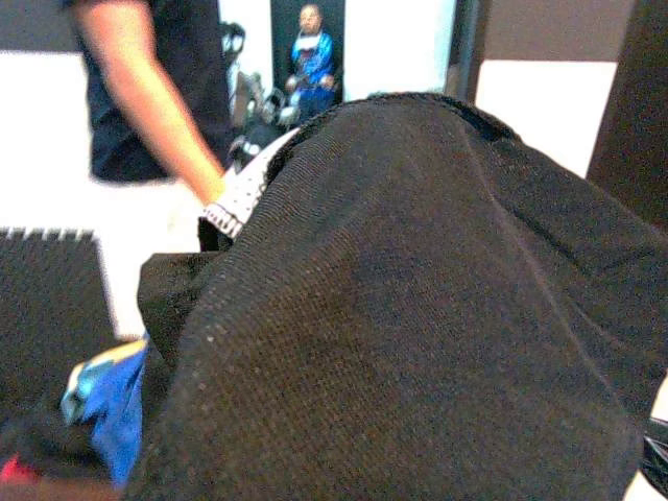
quick check: the point at (147, 38) or the point at (336, 255) closer to cam?
The point at (336, 255)
What is the distance between the camera and the point at (402, 253)? (Unit: centimetres)
6.9 centimeters
Give me the depth of the point at (426, 248). (Unit: centimetres)
7.2 centimeters
How far is it from the point at (402, 253) over to the point at (470, 286)? (Unit: centimetres)
1.5 centimeters
Please report the distance between the lens and the point at (360, 235). (Unit: centimetres)
6.5 centimeters
At what distance from the camera does the point at (452, 348) appear? (Unit: centimetres)
6.9 centimeters
How much is the distance from the point at (360, 235) to the point at (426, 248)? (Unit: centimetres)
1.3 centimeters
